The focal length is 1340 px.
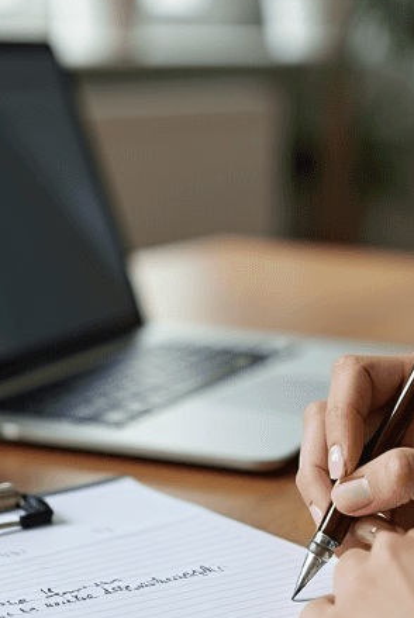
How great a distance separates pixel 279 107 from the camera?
398cm

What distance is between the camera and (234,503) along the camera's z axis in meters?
0.72

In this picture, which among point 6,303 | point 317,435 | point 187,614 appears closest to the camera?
point 187,614

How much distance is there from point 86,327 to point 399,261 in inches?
23.6

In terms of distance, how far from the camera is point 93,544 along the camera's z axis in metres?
0.62

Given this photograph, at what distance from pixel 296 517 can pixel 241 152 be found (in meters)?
3.05

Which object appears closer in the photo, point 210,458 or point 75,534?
point 75,534

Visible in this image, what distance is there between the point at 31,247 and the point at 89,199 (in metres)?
0.10

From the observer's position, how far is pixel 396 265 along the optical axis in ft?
4.95

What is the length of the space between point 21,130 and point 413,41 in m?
2.98

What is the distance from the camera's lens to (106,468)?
30.6 inches

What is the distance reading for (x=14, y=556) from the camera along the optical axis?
1.98ft

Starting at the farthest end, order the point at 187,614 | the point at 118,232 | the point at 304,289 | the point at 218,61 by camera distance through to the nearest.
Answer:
1. the point at 218,61
2. the point at 304,289
3. the point at 118,232
4. the point at 187,614

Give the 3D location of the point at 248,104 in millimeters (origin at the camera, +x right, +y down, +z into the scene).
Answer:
(115, -565, 3711)

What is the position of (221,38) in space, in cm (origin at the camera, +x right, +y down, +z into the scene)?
(5, -83, 410)

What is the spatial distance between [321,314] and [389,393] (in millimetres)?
549

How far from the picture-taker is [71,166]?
3.48ft

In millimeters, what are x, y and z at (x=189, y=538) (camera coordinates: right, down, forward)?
(-9, 108, 640)

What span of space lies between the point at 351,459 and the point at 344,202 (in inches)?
133

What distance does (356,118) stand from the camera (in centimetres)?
410

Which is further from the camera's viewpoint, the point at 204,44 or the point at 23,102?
the point at 204,44

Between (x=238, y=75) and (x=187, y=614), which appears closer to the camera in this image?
(x=187, y=614)

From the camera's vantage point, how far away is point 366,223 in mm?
4303
